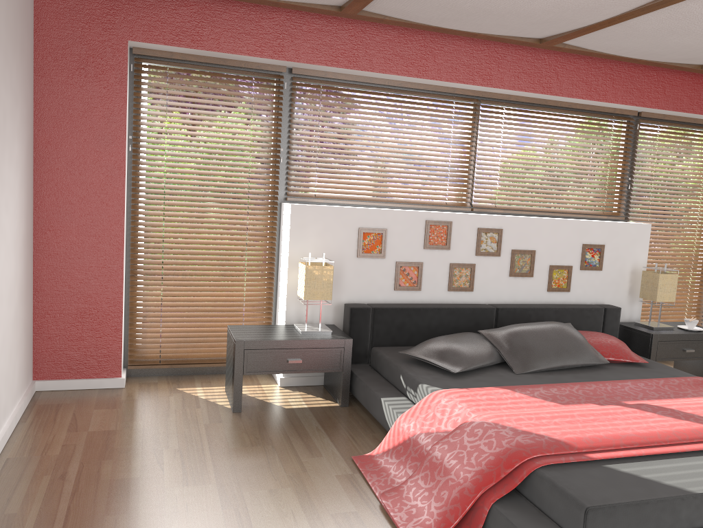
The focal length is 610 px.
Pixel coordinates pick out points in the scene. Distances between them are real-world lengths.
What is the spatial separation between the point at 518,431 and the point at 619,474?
402 mm

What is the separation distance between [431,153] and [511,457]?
263 centimetres

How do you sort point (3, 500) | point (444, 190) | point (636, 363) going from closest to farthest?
point (3, 500), point (636, 363), point (444, 190)

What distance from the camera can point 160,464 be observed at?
2.80m

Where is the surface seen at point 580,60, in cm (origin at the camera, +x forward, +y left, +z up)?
(453, -170, 152)

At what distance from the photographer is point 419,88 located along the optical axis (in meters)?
4.34

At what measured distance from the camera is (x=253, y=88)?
13.3 feet

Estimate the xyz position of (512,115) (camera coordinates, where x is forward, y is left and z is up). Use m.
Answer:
(4.61, -1.22, 1.13)

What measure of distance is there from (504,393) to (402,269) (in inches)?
53.4

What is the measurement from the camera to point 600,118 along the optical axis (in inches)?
194

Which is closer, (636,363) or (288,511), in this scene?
(288,511)

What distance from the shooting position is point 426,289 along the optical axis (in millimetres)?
4269

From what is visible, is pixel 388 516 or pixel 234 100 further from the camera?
pixel 234 100

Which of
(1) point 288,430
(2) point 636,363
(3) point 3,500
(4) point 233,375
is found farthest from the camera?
(2) point 636,363

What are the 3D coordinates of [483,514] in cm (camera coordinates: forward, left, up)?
(224, -49, -92)

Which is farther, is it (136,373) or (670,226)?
(670,226)

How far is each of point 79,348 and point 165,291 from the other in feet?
2.03

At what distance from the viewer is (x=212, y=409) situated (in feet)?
11.6

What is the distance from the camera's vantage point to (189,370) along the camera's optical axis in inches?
163

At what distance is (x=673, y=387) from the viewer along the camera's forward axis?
3.35m

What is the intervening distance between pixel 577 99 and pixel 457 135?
0.95 meters

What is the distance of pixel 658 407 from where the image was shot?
2927 mm

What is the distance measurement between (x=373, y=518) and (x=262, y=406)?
1344 millimetres
